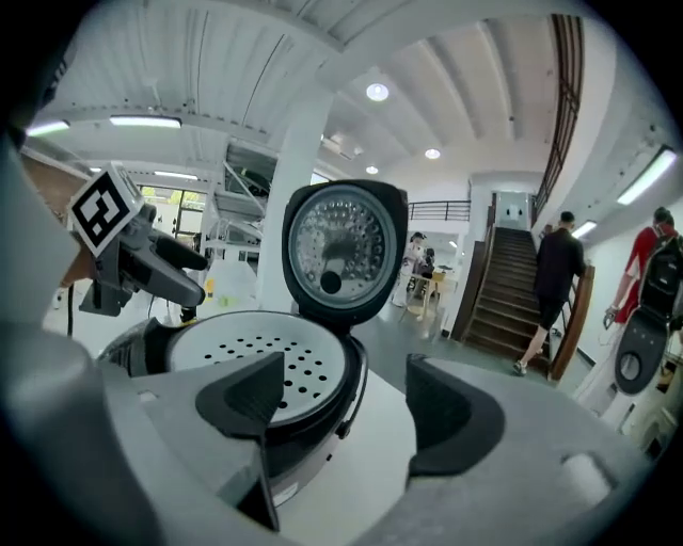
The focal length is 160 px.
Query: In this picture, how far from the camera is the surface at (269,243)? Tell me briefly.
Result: Close to 3.6 feet.
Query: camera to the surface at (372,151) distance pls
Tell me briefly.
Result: Estimated at 17.1 feet.
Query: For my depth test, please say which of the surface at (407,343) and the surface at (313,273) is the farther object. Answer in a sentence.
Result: The surface at (407,343) is farther.
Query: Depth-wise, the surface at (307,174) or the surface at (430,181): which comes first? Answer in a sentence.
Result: The surface at (307,174) is nearer.
